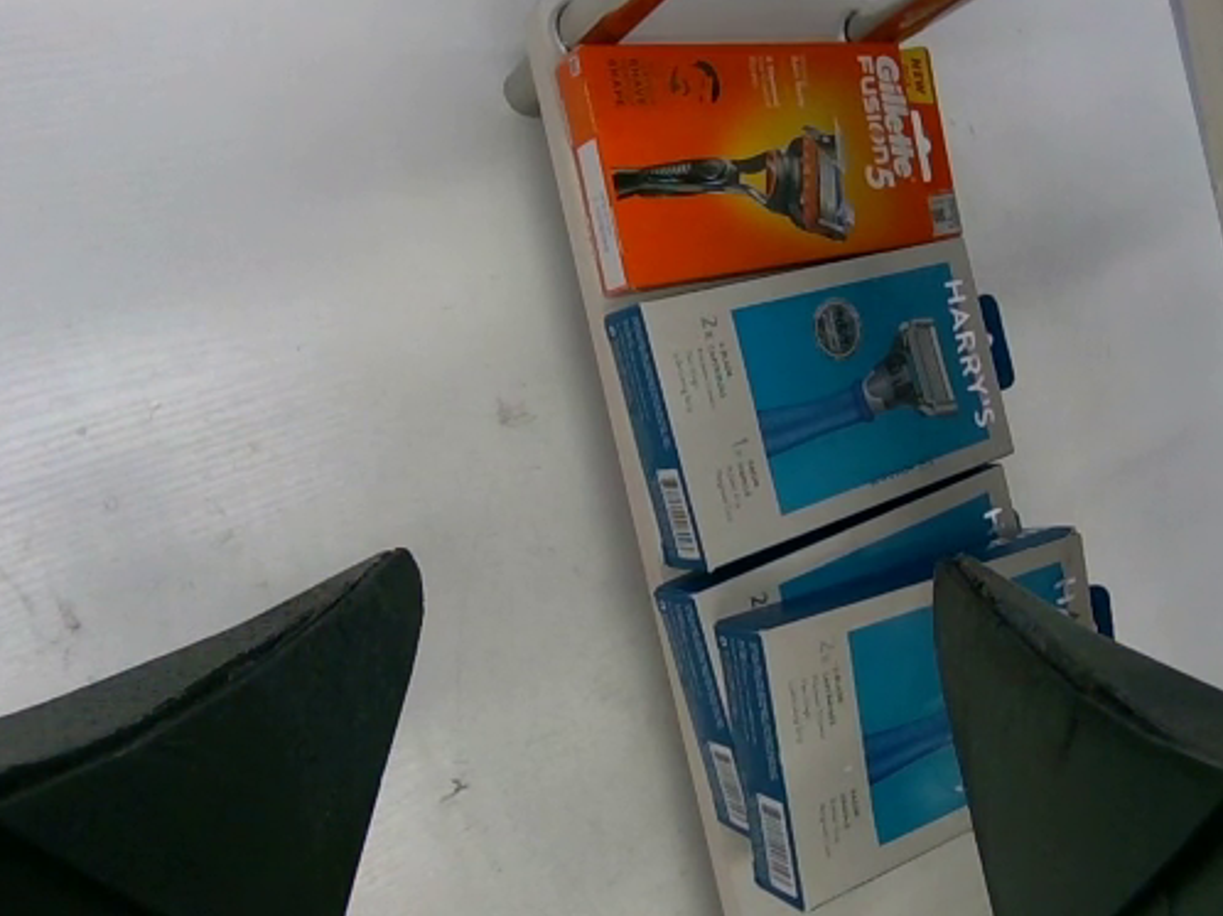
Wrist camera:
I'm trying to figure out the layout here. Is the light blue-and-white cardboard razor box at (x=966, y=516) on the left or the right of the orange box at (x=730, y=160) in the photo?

Right

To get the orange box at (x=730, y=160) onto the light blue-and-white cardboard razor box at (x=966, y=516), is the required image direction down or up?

Down

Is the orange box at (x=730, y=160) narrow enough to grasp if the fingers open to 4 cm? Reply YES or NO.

NO

